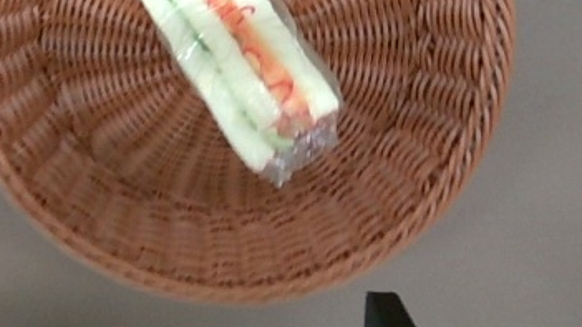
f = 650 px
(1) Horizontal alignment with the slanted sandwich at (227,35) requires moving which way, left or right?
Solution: right
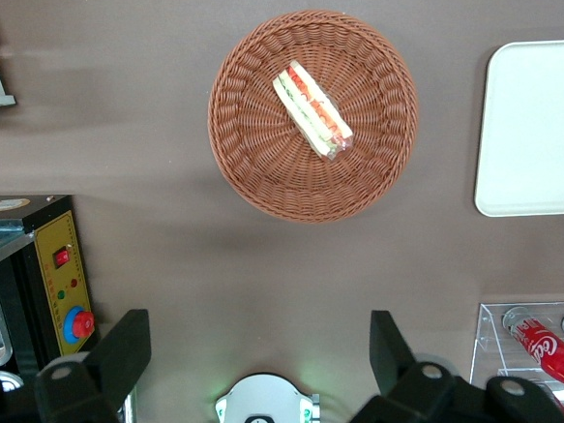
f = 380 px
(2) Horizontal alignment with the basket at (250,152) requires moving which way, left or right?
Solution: left
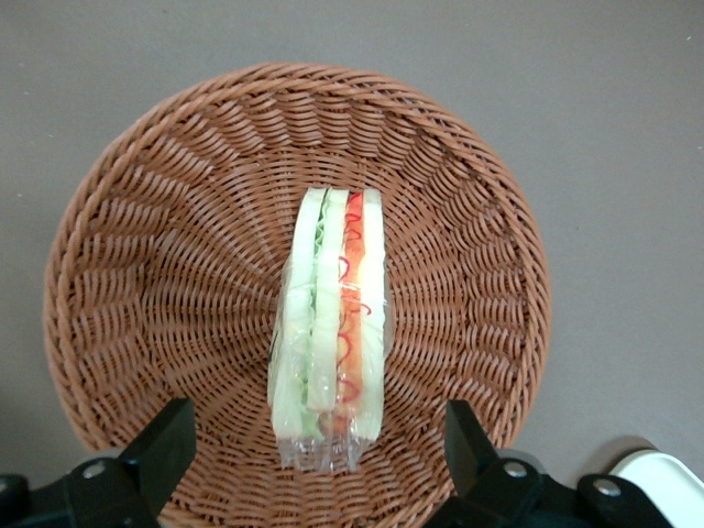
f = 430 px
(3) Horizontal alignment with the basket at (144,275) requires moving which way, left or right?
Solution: left
